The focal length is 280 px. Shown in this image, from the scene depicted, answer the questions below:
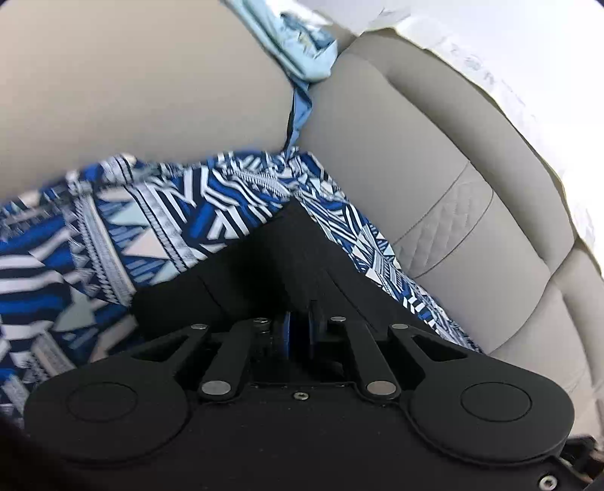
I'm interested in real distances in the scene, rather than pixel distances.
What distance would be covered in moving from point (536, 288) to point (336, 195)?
0.496 m

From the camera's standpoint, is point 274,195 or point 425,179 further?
point 425,179

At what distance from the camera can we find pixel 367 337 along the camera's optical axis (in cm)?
8.7

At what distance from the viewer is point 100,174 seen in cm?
16.9

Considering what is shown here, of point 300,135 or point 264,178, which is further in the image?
point 300,135

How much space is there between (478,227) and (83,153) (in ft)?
1.845

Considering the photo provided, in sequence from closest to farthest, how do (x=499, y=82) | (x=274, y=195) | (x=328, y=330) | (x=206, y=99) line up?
(x=328, y=330)
(x=206, y=99)
(x=274, y=195)
(x=499, y=82)

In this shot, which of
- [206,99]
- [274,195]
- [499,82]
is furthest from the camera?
[499,82]

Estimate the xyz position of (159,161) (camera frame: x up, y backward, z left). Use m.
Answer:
(0.073, -0.238, 0.133)

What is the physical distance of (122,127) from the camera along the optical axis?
182 mm

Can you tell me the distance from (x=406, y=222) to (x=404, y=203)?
0.033 m

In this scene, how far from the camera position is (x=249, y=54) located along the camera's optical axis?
1.070 ft

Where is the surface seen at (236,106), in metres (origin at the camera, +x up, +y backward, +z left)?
(0.162, -0.315, 0.078)

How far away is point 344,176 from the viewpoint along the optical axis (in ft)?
1.582

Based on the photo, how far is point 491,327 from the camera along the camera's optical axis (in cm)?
47.3

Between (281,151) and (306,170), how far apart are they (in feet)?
0.175

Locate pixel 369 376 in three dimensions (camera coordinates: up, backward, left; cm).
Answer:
(-3.5, -6.4, -1.8)

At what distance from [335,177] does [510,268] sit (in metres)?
0.396

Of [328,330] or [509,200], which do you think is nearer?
[328,330]

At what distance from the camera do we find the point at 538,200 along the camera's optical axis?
0.424m

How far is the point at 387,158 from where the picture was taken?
1.505 ft

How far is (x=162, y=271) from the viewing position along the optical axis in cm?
17.4

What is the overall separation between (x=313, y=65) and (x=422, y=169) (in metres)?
0.265
